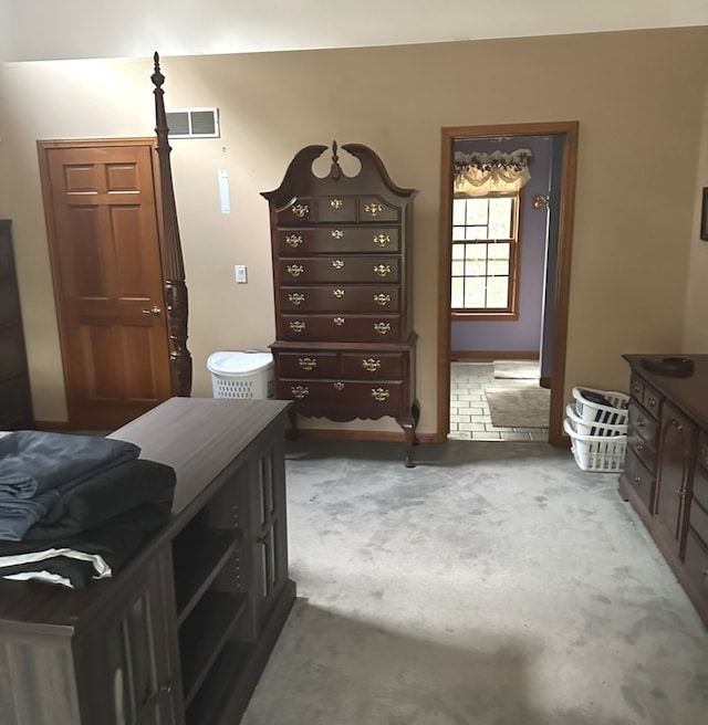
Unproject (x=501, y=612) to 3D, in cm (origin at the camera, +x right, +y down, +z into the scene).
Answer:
(59, 100, 267)

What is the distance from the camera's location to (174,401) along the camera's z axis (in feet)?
8.26

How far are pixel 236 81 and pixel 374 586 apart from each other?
3179 mm

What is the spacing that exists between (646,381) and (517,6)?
8.75 feet

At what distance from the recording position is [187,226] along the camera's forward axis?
14.8 feet

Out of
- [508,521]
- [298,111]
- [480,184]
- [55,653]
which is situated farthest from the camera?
[480,184]

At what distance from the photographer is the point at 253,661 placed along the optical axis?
222cm

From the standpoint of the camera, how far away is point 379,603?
2.73 metres

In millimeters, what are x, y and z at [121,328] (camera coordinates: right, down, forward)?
(-1634, -237, 4707)

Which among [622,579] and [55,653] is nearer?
[55,653]

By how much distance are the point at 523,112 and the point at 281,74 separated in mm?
1514

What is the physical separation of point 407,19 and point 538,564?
348 centimetres

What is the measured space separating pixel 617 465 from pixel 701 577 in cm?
151

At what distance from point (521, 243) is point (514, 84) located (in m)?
3.18

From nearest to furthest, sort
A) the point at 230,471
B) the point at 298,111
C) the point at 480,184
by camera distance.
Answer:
the point at 230,471, the point at 298,111, the point at 480,184

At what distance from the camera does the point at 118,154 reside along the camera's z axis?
4.40 metres

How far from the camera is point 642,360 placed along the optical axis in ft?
11.0

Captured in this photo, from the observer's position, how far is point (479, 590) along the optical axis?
2.82 m

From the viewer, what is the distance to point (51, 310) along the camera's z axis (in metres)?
4.73

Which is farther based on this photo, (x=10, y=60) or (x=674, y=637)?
(x=10, y=60)

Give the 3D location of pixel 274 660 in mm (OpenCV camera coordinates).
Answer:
(-282, 1064, 2395)

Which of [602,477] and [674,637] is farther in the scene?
[602,477]

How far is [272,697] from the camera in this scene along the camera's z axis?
221 cm
